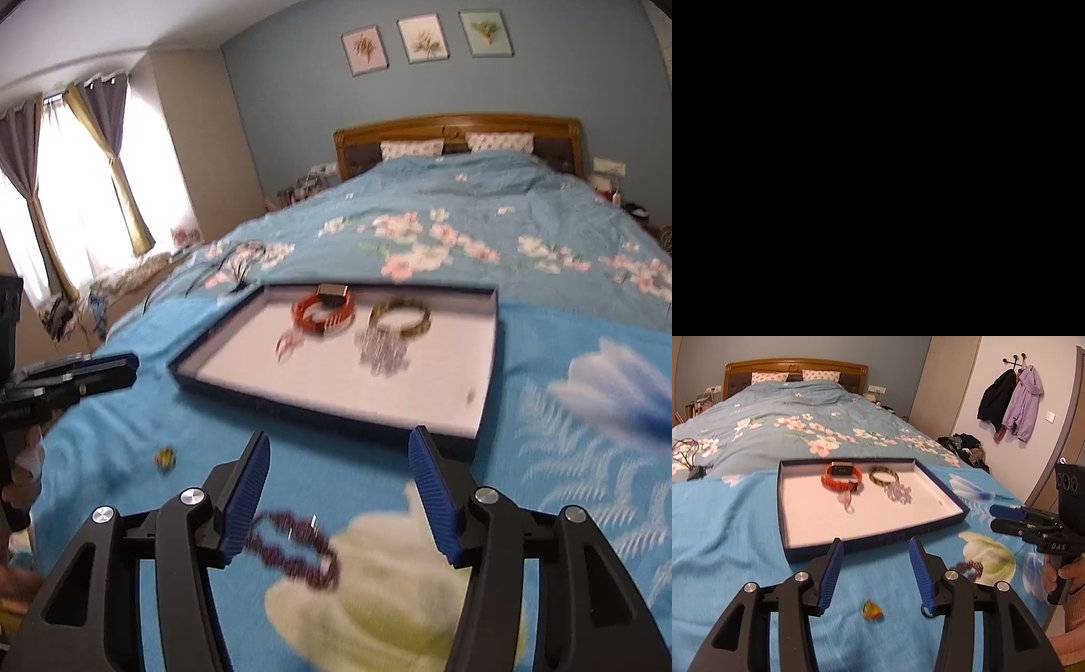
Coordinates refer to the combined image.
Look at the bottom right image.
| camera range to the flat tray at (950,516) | 10.5 inches |
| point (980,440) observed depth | 62.4 inches |
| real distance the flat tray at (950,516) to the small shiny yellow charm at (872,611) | 7.2 inches |
